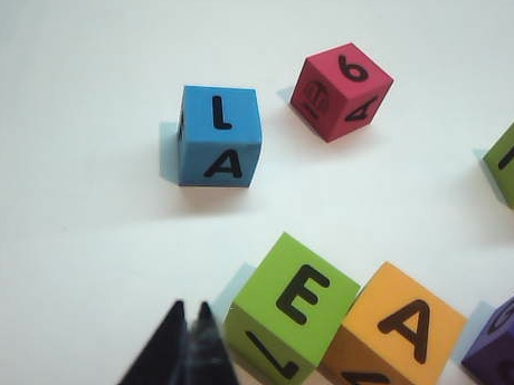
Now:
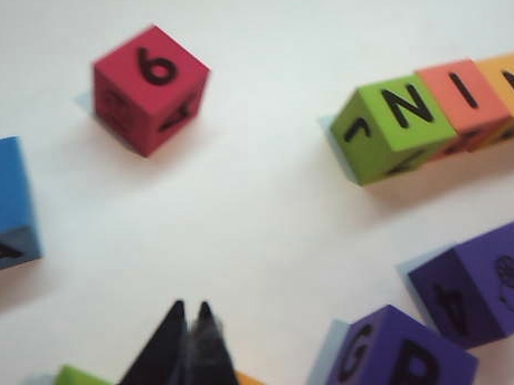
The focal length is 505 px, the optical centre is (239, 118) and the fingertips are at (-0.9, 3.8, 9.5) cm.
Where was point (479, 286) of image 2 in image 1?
out of view
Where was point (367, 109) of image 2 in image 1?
out of view
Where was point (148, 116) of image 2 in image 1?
[345, 100]
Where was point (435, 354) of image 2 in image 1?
out of view
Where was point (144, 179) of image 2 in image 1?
[325, 156]
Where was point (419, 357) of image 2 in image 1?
out of view
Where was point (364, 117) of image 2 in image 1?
out of view
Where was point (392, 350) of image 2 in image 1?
out of view
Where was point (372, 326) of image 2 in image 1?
out of view
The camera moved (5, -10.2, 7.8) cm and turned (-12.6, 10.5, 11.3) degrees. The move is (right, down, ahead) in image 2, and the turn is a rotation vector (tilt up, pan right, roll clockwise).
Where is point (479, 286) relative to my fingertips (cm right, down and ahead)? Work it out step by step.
Match in image 1: out of view, so can't triangulate
Estimated depth ~ 26.9 cm
Right of the camera ~ 12.7 cm
Down from the camera ~ 8.8 cm
From the fingertips = (right, down, depth) - fingertips = (12.7, 8.8, 26.9) - (-0.9, 3.8, 9.5) = (13.6, 5.0, 17.4) cm
Between the fingers? no
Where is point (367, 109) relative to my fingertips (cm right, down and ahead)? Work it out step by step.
Match in image 1: out of view, so can't triangulate
Estimated depth ~ 32.3 cm
Right of the camera = (x - centre x) * depth / focal length = (367 - 239) * 32.3 / 505 = 8.2 cm
Down from the camera = (y - centre y) * depth / focal length = (109 - 118) * 32.3 / 505 = -0.6 cm
From the fingertips = (right, down, depth) - fingertips = (8.2, -0.6, 32.3) - (-0.9, 3.8, 9.5) = (9.1, -4.4, 22.8) cm
Between the fingers? no
